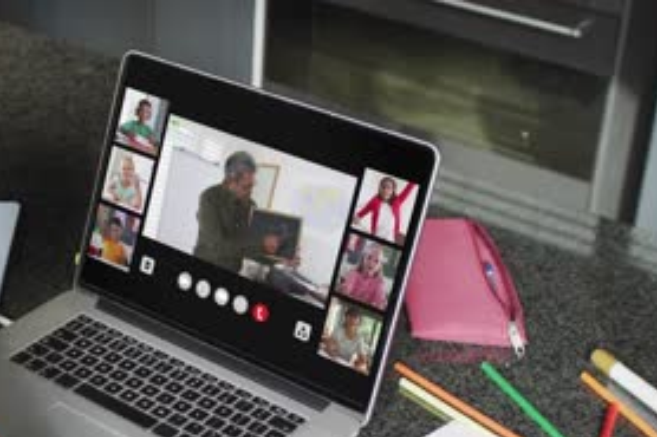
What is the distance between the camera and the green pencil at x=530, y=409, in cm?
approximately 174.1 centimeters

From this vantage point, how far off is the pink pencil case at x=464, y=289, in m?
approximately 1.911 meters

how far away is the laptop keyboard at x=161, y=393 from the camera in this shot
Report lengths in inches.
approximately 69.1 inches

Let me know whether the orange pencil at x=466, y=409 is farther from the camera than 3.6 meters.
no

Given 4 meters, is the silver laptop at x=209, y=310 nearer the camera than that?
yes

